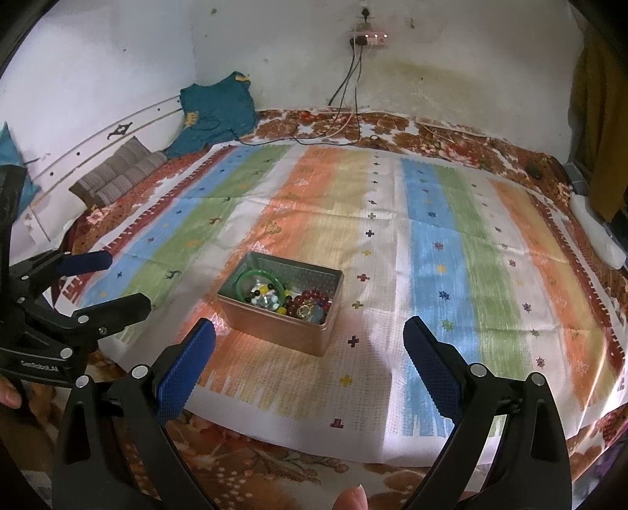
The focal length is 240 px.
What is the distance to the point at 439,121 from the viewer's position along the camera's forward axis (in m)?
0.889

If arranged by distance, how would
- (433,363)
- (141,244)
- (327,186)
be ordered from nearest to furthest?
(433,363) < (141,244) < (327,186)

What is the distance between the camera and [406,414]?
21.2 centimetres

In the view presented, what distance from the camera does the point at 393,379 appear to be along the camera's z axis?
240 millimetres

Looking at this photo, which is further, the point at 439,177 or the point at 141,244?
the point at 439,177

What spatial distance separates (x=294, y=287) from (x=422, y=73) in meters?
1.087

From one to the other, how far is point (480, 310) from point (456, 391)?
34.7 cm

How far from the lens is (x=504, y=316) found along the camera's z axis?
0.996ft

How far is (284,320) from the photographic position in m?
0.255

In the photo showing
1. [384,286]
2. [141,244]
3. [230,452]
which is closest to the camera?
[230,452]

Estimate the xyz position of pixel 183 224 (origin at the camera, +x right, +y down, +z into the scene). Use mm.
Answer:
(-299, -72, 497)

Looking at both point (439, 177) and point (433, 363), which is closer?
point (433, 363)

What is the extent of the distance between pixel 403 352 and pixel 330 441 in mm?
146

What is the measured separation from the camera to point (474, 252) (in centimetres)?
41.3

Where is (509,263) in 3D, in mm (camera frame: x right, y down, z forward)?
(419, 14, 390)

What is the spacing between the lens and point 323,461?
172 mm

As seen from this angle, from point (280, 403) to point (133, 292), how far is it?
32.9 centimetres

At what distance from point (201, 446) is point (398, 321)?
292 mm

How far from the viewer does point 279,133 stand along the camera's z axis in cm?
91.7

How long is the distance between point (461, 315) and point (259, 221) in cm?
41.7

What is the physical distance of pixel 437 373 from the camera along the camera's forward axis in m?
0.075

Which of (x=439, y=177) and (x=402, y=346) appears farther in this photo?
(x=439, y=177)

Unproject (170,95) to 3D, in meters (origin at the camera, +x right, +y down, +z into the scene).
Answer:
(-0.752, -0.852, 0.897)
